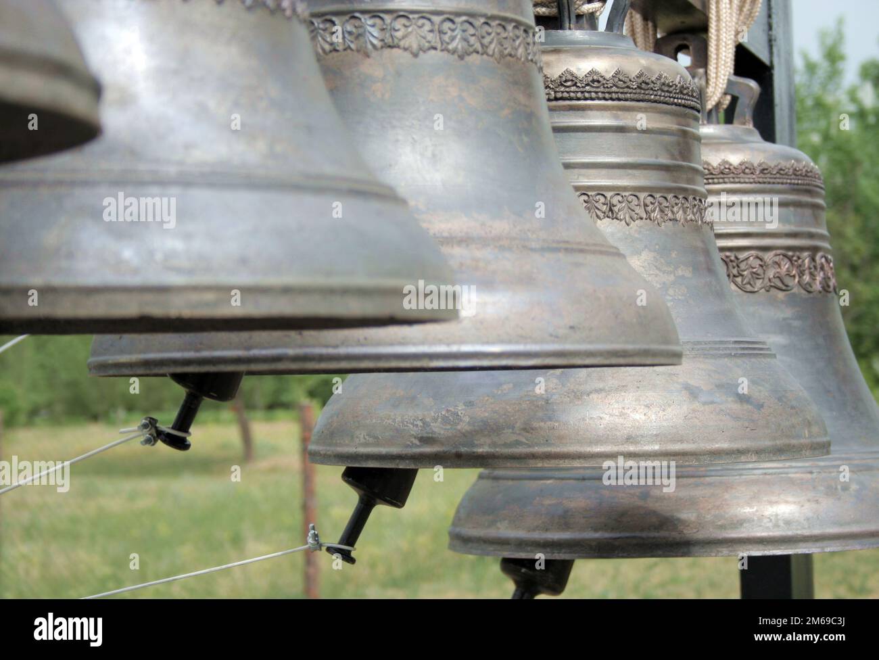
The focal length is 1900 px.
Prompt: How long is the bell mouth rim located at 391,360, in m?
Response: around 0.375 meters

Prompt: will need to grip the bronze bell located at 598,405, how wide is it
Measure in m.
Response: About 0.370 meters across.

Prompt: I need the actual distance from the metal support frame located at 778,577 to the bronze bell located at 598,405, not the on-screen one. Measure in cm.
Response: Estimated: 91.0 centimeters.

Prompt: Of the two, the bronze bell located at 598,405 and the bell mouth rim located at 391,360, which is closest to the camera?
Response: It's the bell mouth rim.

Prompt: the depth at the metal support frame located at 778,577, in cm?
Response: Estimated at 239.7 centimeters.

